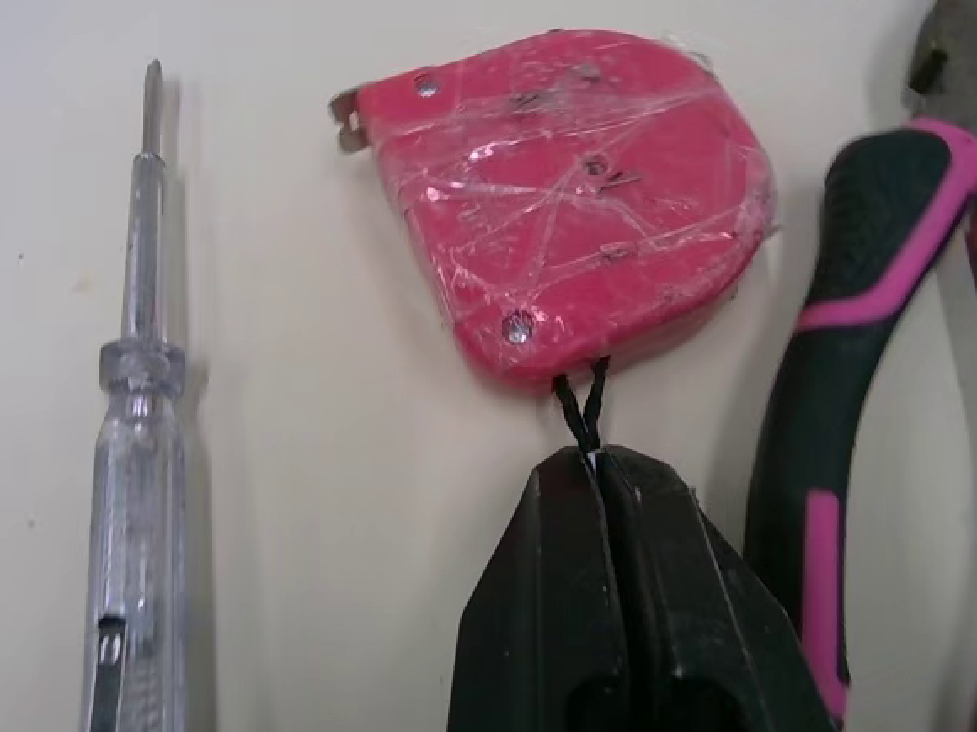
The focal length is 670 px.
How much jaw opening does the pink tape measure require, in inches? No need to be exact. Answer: 2 in
